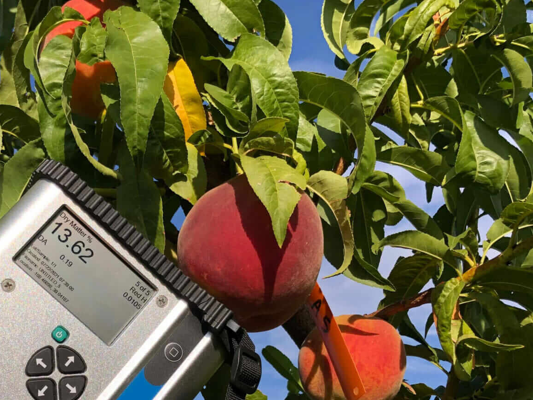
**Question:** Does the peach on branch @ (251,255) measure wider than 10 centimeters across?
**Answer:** No.

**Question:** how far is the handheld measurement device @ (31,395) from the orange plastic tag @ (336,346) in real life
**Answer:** 21.6 centimeters.

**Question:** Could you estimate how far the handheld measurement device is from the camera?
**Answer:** 54.0 centimeters.

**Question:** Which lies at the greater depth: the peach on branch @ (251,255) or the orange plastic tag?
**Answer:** The orange plastic tag.

